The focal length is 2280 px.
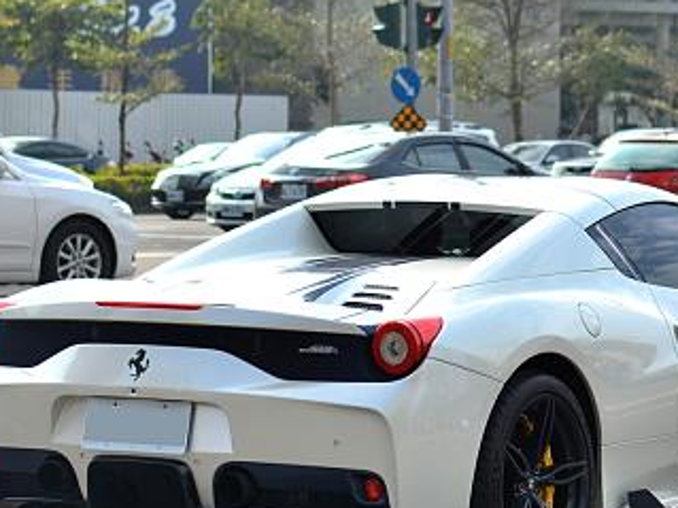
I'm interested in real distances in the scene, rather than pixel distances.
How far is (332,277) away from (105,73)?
52.7m

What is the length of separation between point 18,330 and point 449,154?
56.6 feet

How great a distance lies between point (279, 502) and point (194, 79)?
2234 inches

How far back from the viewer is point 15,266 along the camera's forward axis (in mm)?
18354

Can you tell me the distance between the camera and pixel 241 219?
3059 centimetres

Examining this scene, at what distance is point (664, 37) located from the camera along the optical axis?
252ft

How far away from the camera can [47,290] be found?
7.23 meters

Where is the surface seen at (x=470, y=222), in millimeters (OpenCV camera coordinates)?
(452, -109, 7825)

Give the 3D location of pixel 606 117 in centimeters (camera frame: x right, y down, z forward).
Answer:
(876, -446, 7451)

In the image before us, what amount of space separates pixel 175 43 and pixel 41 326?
55.9 metres

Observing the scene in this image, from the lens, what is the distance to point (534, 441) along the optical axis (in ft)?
22.8

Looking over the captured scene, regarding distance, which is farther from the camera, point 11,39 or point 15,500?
point 11,39

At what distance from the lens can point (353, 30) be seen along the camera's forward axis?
6215cm

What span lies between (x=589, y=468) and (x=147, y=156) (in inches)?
2155

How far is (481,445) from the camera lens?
6651mm

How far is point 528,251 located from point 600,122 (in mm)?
67844

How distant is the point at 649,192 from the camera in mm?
8137

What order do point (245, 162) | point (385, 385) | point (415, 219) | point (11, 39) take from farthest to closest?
point (11, 39) > point (245, 162) > point (415, 219) > point (385, 385)

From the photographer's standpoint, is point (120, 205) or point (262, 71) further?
point (262, 71)

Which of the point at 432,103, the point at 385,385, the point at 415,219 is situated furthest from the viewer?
the point at 432,103

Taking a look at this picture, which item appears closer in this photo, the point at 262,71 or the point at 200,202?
the point at 200,202

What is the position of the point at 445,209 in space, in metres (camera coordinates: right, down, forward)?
(0.37, -0.15, 7.90)

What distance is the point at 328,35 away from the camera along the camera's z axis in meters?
61.0
